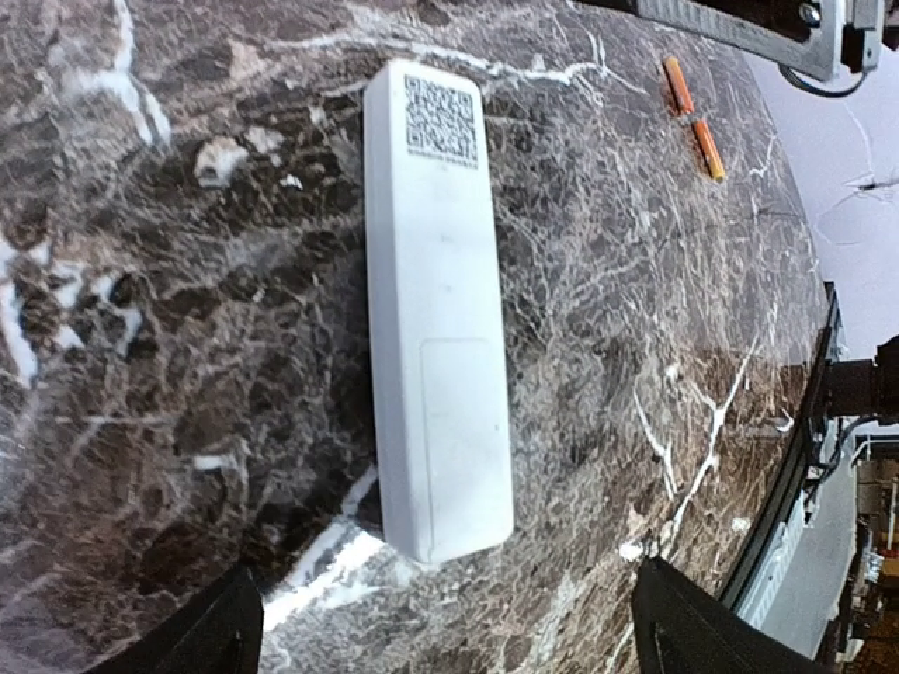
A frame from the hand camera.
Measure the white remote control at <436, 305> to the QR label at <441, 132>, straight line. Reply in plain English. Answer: I get 5.3 cm.
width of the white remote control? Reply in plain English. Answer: 3.8 cm, roughly.
